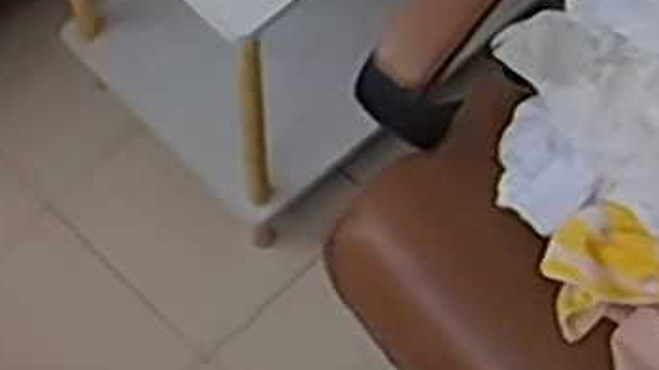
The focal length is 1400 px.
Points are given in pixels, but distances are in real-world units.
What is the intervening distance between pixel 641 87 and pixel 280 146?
0.554 m

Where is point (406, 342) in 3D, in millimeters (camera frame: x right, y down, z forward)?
(69, 140, 1248)

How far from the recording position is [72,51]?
5.490 feet

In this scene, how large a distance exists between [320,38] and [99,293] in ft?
1.270

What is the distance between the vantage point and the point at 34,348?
159.4 centimetres

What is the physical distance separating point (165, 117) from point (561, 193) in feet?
1.955

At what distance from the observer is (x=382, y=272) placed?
124.8 cm

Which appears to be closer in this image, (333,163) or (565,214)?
(565,214)

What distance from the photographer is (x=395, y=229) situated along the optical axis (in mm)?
1234

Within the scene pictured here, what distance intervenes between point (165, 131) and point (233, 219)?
0.131 metres

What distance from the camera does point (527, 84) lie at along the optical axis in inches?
48.78

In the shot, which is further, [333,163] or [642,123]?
[333,163]

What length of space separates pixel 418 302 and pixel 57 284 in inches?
21.53

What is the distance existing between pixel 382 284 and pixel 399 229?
53 millimetres

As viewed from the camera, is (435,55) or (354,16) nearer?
(435,55)

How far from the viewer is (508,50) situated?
49.06 inches

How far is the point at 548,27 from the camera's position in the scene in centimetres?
126.2

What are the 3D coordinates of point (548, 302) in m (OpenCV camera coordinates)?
(0.188, 0.101, 1.192)

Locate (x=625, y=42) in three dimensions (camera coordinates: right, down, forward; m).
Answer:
(0.256, -0.123, 1.188)

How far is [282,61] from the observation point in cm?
159.2

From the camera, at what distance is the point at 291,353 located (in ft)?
5.263
